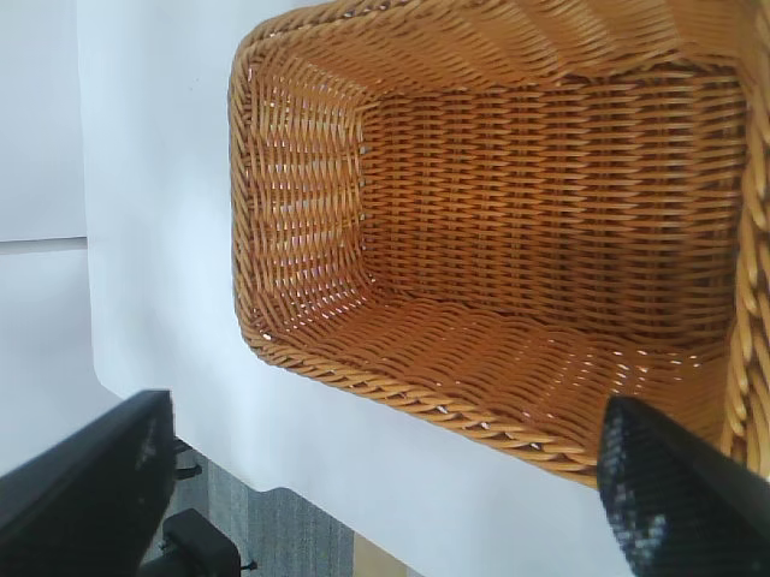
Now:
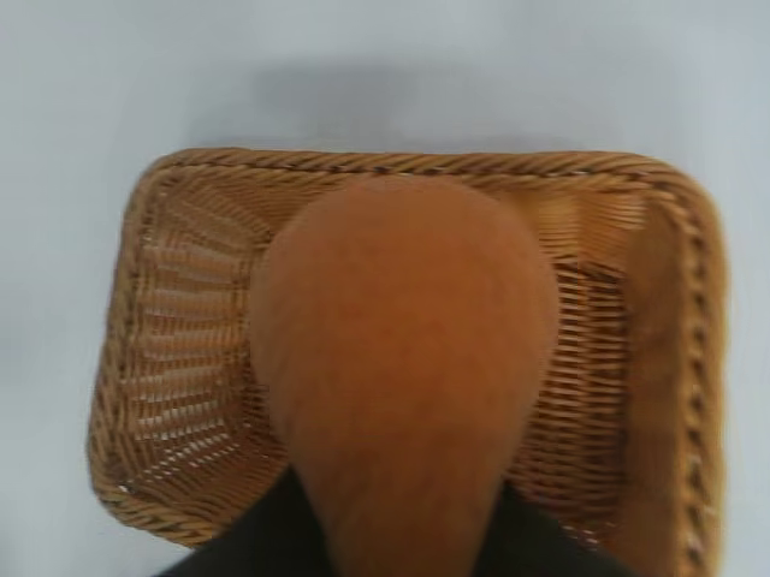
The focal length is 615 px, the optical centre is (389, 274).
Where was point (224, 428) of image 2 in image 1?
[351, 284]
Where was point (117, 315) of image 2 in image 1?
[237, 192]
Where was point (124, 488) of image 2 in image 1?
[267, 336]
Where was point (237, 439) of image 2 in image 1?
[363, 293]
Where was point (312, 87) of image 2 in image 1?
out of view
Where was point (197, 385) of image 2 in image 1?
[322, 248]
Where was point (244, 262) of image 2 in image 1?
[348, 128]
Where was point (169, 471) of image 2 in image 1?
[303, 322]
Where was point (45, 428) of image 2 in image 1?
[229, 298]
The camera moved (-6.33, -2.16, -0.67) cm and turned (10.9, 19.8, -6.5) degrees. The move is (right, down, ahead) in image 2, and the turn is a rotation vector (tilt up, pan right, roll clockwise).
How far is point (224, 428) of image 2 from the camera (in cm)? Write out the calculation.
Same point in image 1: (351, 284)
Lens distortion: small
Without the rotation = (351, 284) rotated by (-10.9, -19.8, 6.5) degrees = (112, 392)
Parallax in x = 112 - 224 = -112 px
Pixels from centre = 112 - 389 = -277 px
Depth = (focal length * move right - pixels from centre * move ahead) / parallax = (615 * (-6.33) - (-277) * (-0.67)) / (-112) = (-3892.95 - 185.59) / (-112) = -4078.54 / (-112) = 36.4 cm
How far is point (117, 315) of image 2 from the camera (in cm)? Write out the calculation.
Same point in image 1: (237, 192)
Lens distortion: small
Without the rotation = (237, 192) rotated by (-10.9, -19.8, 6.5) degrees = (-12, 274)
Parallax in x = -12 - 117 = -129 px
Pixels from centre = -12 - 389 = -401 px
Depth = (focal length * move right - pixels from centre * move ahead) / parallax = (615 * (-6.33) - (-401) * (-0.67)) / (-129) = (-3892.95 - 268.67) / (-129) = -4161.62 / (-129) = 32.3 cm
